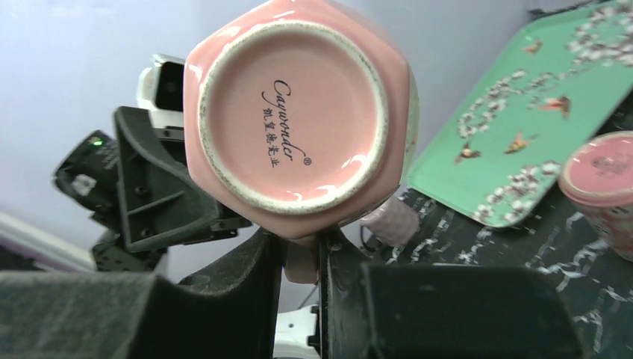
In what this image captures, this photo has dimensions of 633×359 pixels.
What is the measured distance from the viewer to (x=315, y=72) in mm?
79

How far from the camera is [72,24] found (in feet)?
1.789

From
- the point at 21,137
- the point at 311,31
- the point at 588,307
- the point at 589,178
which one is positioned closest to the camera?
the point at 311,31

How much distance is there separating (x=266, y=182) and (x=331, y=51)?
37mm

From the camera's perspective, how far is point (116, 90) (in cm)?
58.7

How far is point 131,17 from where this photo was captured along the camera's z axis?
56.5 cm

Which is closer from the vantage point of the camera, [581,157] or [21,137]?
[581,157]

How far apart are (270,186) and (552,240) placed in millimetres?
464

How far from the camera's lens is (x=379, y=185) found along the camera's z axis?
8.5 centimetres

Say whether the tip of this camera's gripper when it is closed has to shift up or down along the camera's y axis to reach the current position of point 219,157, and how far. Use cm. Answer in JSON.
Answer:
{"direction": "up", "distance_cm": 2.4}

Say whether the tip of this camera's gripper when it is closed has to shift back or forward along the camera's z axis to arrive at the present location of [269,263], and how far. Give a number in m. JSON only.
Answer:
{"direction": "back", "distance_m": 0.054}

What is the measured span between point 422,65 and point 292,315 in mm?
590

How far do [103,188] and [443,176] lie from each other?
1.884 feet

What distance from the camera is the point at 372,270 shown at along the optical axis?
34mm

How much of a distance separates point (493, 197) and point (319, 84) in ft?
1.737

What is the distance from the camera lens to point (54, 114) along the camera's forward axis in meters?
0.569

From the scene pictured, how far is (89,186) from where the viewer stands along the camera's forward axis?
28.7 centimetres

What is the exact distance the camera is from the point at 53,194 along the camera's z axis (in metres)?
0.596

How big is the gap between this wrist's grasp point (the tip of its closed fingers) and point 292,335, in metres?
0.356

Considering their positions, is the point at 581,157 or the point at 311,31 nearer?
the point at 311,31

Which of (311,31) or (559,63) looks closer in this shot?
(311,31)

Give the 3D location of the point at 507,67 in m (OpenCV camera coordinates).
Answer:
(0.410, -0.247, 0.689)

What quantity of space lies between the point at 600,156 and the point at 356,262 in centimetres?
35.3

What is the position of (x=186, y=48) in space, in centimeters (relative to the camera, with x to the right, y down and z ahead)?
(-24.4, -25.0, 59.8)

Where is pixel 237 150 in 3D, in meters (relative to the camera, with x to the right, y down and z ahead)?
(-0.021, -0.008, 0.085)

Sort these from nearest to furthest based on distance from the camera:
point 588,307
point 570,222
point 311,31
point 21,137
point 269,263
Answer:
point 311,31 < point 269,263 < point 588,307 < point 570,222 < point 21,137

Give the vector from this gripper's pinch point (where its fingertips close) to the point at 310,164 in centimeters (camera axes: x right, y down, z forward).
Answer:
(0.6, -2.2, -6.4)
